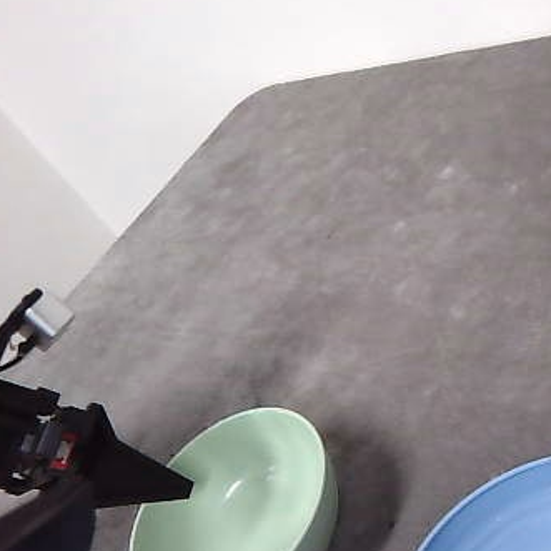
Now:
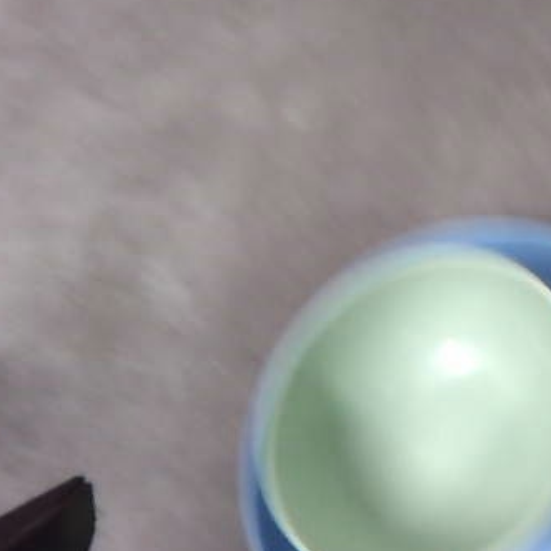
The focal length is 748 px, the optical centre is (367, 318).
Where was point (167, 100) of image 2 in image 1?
[335, 271]
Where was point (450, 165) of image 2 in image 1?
out of view
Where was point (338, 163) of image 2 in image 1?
[488, 356]
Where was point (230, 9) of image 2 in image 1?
[404, 203]
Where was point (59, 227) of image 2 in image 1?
[219, 363]
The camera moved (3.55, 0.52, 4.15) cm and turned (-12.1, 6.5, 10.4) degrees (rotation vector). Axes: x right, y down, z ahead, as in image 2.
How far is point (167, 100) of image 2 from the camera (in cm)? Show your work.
In image 1: (335, 271)
Lens distortion: small
With the camera's turn undone = (335, 271) rotated by (12.1, -6.5, -10.4) degrees = (223, 122)
Disparity in x = 223 - 167 = 56 px
Pixels from centre = 223 - 367 = -144 px
Depth = (focal length * move right - pixels from centre * move ahead) / disparity = (748 * 3.55 - (-144) * 4.15) / 56 = (2655.4 - (-597.6)) / 56 = 3253 / 56 = 58.1 cm
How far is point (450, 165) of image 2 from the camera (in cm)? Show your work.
In image 1: out of view, so can't triangulate
Depth: about 42.1 cm
